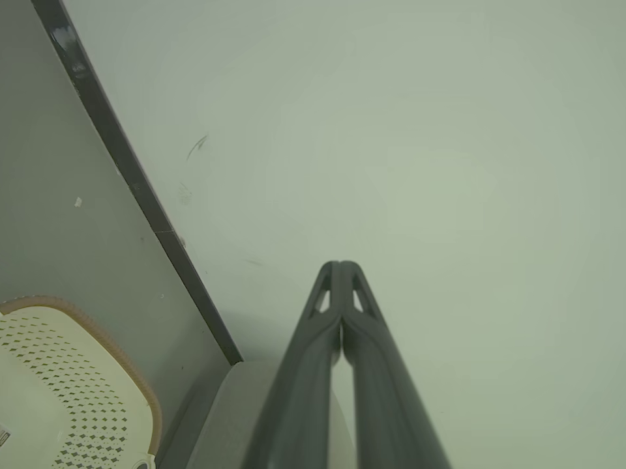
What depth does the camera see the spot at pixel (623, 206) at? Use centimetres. Around 45.3 centimetres.
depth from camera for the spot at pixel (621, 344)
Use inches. Around 23.8 inches.
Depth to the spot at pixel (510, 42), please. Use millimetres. Around 378 millimetres.
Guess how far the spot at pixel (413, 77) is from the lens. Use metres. Around 0.429 metres.
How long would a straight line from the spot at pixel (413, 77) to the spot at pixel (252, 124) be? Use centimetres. Around 25.6 centimetres.
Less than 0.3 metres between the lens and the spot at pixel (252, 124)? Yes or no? No.
